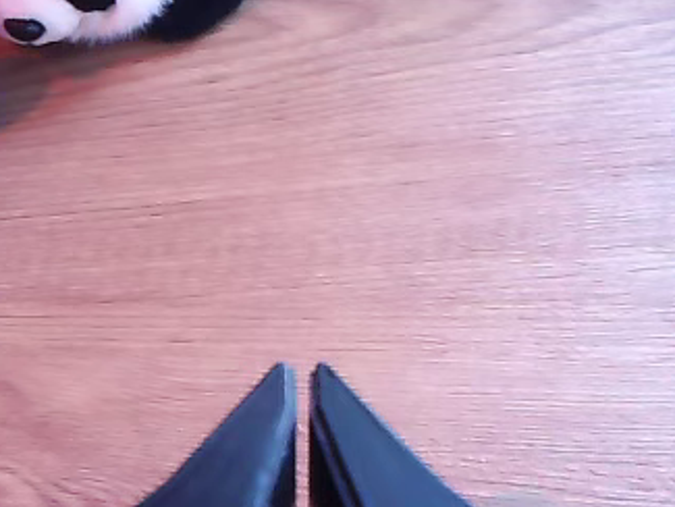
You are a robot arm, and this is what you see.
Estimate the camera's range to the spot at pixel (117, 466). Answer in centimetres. From the lens, the spot at pixel (117, 466) is about 21.8 cm away.
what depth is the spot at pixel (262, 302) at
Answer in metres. The camera sees the spot at pixel (262, 302) at a depth of 0.241 m.
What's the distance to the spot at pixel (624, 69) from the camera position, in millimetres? The z-distance from the camera to the spot at pixel (624, 69) is 278 mm.
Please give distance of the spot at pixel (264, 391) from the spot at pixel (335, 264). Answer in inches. From the spot at pixel (264, 391) to the spot at pixel (335, 264) it is 5.0 in.
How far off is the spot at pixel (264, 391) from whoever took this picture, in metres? From the viewpoint of this photo, the spot at pixel (264, 391) is 0.121 m away.
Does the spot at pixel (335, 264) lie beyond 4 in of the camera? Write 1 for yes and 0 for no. 1
